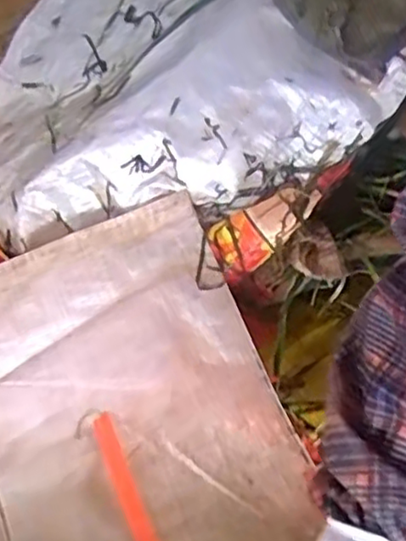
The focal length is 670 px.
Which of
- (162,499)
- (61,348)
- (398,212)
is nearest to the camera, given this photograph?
(398,212)

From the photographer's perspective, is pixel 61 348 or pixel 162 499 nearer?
pixel 162 499

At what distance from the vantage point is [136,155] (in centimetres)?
64.6

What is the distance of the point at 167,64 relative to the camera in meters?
0.650

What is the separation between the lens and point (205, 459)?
1.904 feet

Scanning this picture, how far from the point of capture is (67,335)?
2.057 ft

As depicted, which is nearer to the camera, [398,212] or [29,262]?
[398,212]

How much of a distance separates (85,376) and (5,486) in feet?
0.362

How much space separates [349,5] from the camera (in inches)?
23.11

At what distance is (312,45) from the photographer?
590 mm

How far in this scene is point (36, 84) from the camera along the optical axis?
0.843 m

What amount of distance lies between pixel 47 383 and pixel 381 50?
1.381 ft

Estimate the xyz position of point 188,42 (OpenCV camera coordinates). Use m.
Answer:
(-0.014, -0.222, 0.649)

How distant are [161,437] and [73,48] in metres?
0.465

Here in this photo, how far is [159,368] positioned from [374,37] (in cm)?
35.5

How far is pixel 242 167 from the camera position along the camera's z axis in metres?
0.628

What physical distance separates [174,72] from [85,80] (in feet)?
0.576

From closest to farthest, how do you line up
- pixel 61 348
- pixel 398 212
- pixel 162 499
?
pixel 398 212, pixel 162 499, pixel 61 348

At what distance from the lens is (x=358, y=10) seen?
0.587 m

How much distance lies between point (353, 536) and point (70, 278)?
0.397 m

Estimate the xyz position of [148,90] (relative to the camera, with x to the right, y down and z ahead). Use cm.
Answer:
(-5.3, -17.5, 65.2)

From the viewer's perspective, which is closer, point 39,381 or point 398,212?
point 398,212

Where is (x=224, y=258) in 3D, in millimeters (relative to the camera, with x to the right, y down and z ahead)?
(21, -12, 638)
